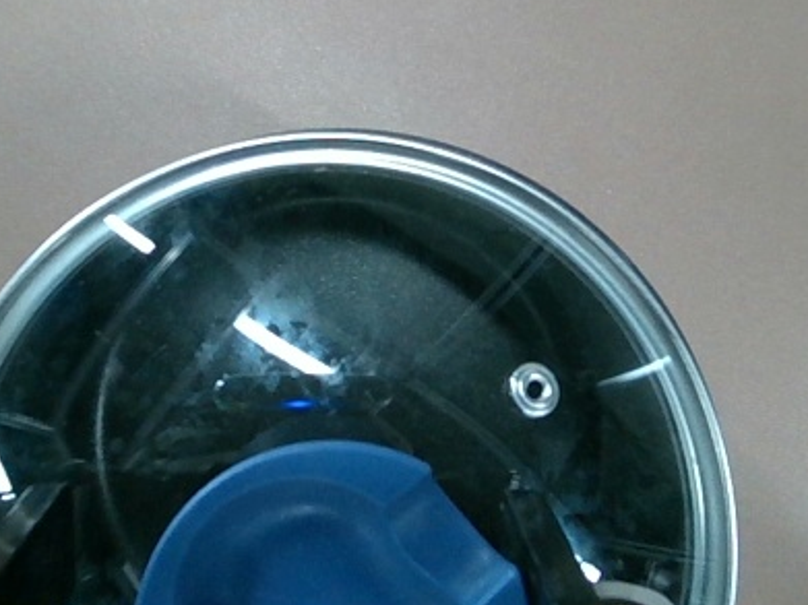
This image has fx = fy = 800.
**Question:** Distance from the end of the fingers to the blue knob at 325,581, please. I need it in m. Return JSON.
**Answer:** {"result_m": 0.042}

